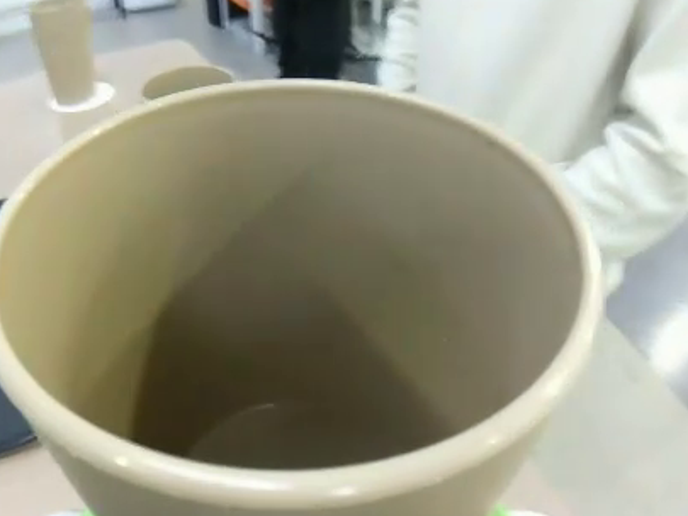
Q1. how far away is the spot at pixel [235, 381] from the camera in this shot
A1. 14.6 cm

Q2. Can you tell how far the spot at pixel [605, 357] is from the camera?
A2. 164.8 cm

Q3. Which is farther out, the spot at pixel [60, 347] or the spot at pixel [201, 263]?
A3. The spot at pixel [201, 263]

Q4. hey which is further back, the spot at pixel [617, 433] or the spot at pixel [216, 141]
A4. The spot at pixel [617, 433]

